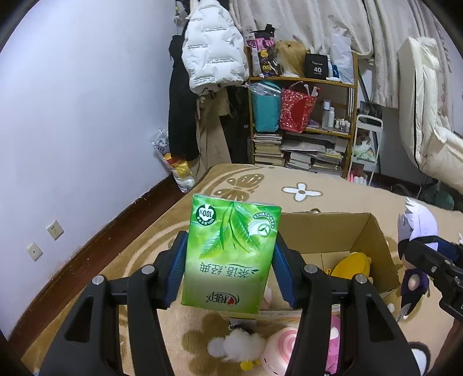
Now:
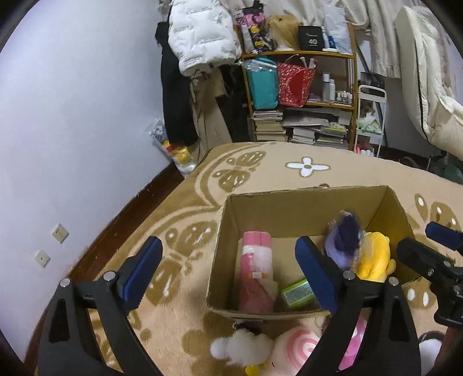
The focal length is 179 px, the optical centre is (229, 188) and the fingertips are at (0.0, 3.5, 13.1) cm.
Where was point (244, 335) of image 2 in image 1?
[240, 334]
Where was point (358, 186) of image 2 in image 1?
[345, 213]
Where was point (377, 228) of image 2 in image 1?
[360, 249]
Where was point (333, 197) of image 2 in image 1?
[322, 221]
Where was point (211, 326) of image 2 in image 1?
[209, 326]
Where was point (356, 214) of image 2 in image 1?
[342, 236]
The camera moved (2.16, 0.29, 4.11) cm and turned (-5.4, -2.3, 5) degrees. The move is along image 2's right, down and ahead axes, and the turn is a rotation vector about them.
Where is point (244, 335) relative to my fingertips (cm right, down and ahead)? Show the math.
In image 1: (240, 334)
Lens distortion: large, but it mostly cancels out here
With the camera's turn undone = (240, 334) rotated by (5.4, 2.3, -5) degrees = (257, 307)
Shift in y = 307 - 335 = -28 px
Pixels from centre = 307 - 188 = 119 px
Depth = (focal length · move down - pixels from centre · move ahead) / shift = (179 · 0.29 - 119 · 4.11) / (-28) = (51.91 - 489.09) / (-28) = -437.18 / (-28) = 15.6 cm
Right of the camera ≈ 1.7 cm
Down from the camera ≈ 17.1 cm
From the fingertips = (right, down, depth) - fingertips = (1.7, 17.1, 15.6) - (0.0, 3.5, 13.1) = (1.7, 13.6, 2.5) cm
Is that point where the fingertips would close? no
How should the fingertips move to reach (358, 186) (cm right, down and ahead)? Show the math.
In image 1: (345, 213)
Lens distortion: too large to triangulate
Depth ≈ 19.6 cm
Right of the camera ≈ 17.6 cm
Down from the camera ≈ -0.3 cm
From the fingertips = (right, down, depth) - fingertips = (17.6, -0.3, 19.6) - (0.0, 3.5, 13.1) = (17.6, -3.8, 6.5) cm
Is that point where the fingertips would close? no
